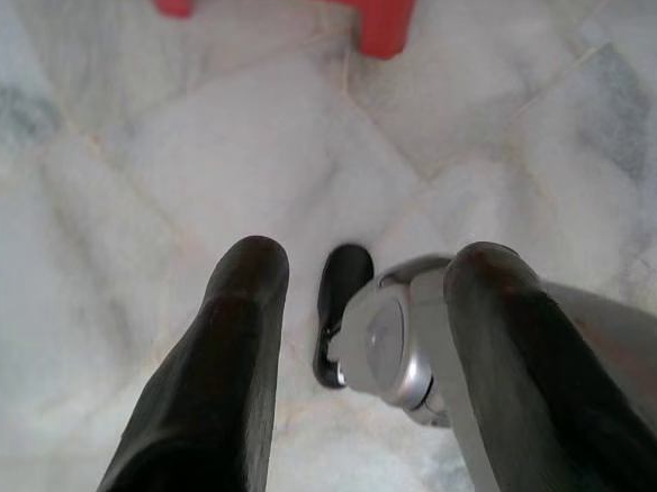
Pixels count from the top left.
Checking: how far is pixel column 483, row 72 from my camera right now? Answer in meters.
About 0.645 meters.
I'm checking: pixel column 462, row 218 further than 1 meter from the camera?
No.
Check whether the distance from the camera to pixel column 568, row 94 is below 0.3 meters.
No.
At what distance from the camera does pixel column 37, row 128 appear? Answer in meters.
0.620 meters from the camera.
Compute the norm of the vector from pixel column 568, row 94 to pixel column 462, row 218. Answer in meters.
0.238 meters or so.
